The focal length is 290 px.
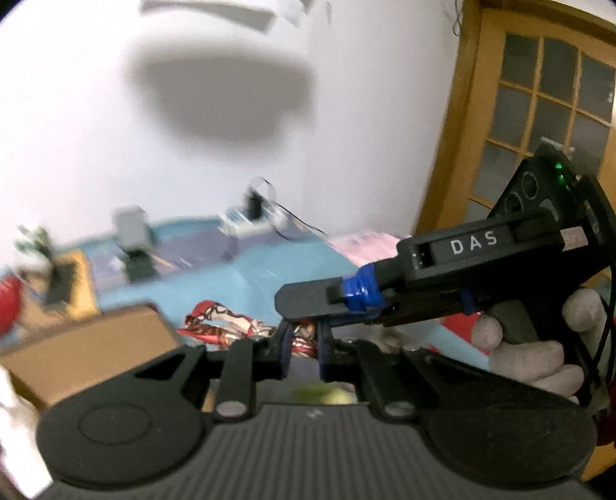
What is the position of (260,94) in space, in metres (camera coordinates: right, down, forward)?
(-0.151, -0.425, 0.661)

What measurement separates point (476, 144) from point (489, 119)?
6.76 inches

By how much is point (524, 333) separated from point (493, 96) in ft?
5.120

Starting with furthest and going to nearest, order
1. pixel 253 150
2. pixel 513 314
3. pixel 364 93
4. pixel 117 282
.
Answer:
pixel 364 93
pixel 253 150
pixel 117 282
pixel 513 314

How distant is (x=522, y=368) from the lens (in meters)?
0.123

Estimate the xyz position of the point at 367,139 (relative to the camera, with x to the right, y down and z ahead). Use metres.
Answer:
(0.187, -0.435, 1.007)

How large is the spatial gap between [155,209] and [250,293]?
0.352m

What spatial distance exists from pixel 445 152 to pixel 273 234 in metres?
1.154

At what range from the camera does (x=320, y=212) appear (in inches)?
41.15

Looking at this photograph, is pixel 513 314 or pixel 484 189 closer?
pixel 513 314

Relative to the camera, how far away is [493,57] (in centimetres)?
104.0

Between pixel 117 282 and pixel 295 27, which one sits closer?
pixel 117 282

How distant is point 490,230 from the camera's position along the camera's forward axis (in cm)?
11.1

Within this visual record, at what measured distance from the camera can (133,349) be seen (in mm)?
332

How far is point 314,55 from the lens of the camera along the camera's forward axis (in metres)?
0.682

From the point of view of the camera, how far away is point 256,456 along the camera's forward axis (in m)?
0.044

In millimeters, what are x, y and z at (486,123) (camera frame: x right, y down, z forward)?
(899, -707, 1223)

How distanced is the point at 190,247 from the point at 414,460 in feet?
2.285

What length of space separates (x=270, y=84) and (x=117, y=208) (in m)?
0.504

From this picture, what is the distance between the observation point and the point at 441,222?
1.597 meters

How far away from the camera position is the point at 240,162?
736 mm

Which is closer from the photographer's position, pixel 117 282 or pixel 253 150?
pixel 117 282

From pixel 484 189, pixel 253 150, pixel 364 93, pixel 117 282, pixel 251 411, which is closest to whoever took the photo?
pixel 251 411
